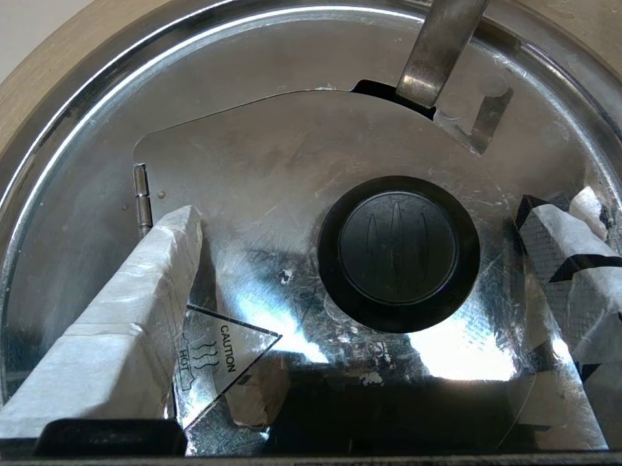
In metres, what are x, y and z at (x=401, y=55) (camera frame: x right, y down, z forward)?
(0.033, -0.065, 0.151)

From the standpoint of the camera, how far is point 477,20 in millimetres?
121

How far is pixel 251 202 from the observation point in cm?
10.8

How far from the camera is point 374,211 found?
109 millimetres

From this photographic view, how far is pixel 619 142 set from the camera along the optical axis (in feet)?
0.41

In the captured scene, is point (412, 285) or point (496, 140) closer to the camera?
point (412, 285)

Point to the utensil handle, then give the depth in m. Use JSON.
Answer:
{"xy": [439, 52], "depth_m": 0.130}

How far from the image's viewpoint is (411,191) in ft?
0.36

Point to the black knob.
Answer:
[398, 252]

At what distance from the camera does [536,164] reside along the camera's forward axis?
13.3 cm

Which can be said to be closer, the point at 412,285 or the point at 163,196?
the point at 412,285

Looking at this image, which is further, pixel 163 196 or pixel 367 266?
pixel 163 196

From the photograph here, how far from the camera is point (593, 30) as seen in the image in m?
0.14

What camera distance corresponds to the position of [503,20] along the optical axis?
0.463 ft

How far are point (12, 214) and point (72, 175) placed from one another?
25 mm

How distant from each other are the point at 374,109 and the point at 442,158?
0.03m

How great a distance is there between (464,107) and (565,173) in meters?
0.04

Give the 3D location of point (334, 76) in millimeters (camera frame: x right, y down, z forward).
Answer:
(9, -57, 153)
